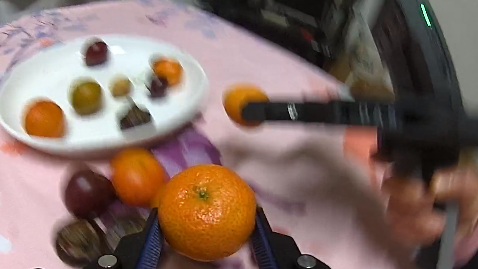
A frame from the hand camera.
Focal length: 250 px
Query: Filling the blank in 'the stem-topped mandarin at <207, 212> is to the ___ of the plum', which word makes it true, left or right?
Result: Right
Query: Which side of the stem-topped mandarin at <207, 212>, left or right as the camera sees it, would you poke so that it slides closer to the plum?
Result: Right
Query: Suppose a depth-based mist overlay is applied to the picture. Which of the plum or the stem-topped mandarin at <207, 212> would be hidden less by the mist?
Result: The stem-topped mandarin
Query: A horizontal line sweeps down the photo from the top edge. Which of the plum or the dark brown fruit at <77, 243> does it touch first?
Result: The plum
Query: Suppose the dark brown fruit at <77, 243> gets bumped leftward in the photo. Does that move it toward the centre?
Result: No
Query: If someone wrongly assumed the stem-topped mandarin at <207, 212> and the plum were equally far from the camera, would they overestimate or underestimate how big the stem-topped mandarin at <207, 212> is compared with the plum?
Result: Overestimate
